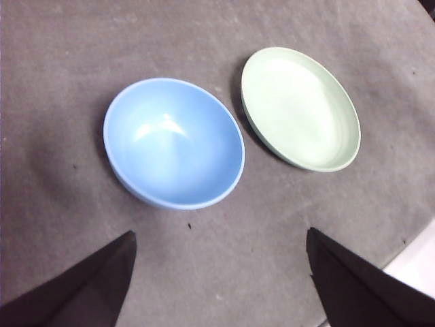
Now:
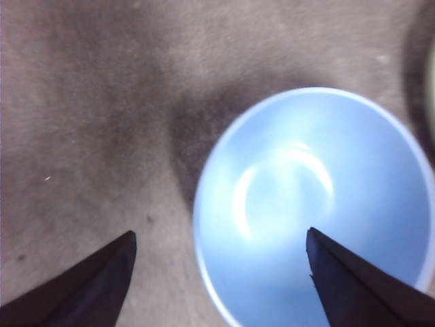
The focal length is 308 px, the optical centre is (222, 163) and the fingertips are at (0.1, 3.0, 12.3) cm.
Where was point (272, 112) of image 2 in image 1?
[147, 90]
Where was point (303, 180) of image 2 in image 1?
[173, 138]
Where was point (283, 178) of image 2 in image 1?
[160, 137]
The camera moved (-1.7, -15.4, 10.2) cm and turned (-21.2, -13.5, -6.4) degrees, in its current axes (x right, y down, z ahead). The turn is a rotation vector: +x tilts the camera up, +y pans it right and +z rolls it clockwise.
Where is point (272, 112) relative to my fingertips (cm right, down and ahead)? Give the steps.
Same point in image 1: (147, 90)
Lens distortion: small
Without the rotation = (147, 90) rotated by (21.2, 13.5, 6.4) degrees = (232, -50)
Parallax in y = -50 - 112 = -162 px
Pixels from centre = -50 - 163 = -213 px
Depth = (focal length * move down - pixels from centre * move ahead) / parallax = (308 * (-15.4) - (-213) * 10.2) / (-162) = (-4743.2 - (-2172.6)) / (-162) = -2570.6 / (-162) = 15.9 cm
Right of the camera = (x - centre x) * depth / focal length = (272 - 222) * 15.9 / 308 = 2.6 cm
Down from the camera = (y - centre y) * depth / focal length = (112 - 163) * 15.9 / 308 = -2.6 cm
Offset = (right, down, depth) - fingertips = (2.6, -2.6, 15.9) - (0.1, 3.0, 12.3) = (2.5, -5.6, 3.6) cm
If I closed now, would that point be between the fingertips? no
